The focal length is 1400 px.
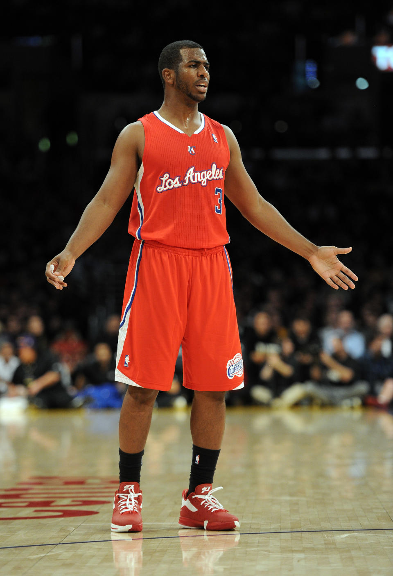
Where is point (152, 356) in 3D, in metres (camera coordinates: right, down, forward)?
(-0.17, 0.27, 5.48)

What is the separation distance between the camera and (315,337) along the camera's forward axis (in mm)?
19328

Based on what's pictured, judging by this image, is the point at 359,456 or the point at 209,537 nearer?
the point at 209,537

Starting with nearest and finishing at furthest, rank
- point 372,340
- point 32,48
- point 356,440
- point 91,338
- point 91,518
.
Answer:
point 91,518 < point 356,440 < point 372,340 < point 91,338 < point 32,48

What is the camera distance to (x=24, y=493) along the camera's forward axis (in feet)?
23.3

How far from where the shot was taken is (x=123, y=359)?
5527mm

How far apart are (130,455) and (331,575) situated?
169cm

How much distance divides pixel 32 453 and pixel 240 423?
4435 millimetres

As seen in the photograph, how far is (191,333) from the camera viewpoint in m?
5.61

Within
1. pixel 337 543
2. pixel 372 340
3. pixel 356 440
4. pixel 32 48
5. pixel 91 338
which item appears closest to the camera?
pixel 337 543

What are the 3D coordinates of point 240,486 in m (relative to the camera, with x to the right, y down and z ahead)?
(0.23, 1.04, 7.36)

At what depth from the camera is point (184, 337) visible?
18.7ft

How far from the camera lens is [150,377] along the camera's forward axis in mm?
5441

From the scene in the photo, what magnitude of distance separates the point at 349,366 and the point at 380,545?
534 inches

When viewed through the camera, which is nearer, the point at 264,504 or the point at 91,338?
the point at 264,504

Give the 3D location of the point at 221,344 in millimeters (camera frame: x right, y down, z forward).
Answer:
(101, 227, 5617)

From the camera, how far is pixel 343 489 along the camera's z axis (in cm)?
705

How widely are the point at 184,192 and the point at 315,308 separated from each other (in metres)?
18.1

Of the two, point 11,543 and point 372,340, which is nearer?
point 11,543

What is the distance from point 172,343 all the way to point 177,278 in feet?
0.85

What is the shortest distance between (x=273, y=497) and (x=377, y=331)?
43.0 feet

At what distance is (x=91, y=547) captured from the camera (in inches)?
191

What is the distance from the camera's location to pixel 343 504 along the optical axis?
6.33 m
